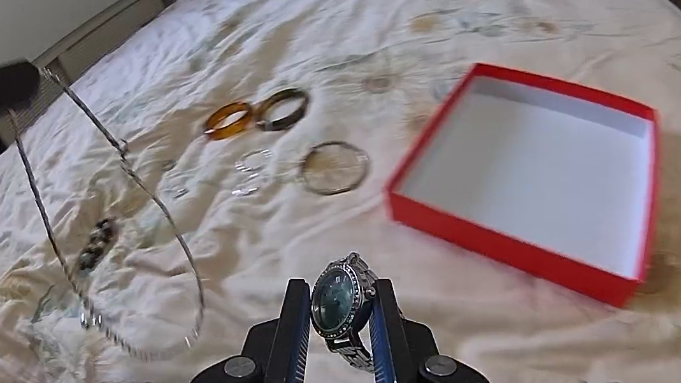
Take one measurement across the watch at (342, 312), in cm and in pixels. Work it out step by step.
Physical size: about 3.2 cm
Endpoints: (341, 356), (345, 257)
Apparent size = sqrt((345 - 341)^2 + (356 - 257)^2) = 99 px
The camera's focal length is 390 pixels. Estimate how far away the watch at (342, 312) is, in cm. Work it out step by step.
Depth = focal length * physical size / apparent size = 390 * 3.2 / 99 = 12.6 cm
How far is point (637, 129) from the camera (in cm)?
31.2
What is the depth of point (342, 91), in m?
0.491
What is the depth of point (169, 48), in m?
0.905
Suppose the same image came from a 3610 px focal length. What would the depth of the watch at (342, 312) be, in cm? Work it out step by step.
Depth = focal length * physical size / apparent size = 3610 * 3.2 / 99 = 116.7 cm
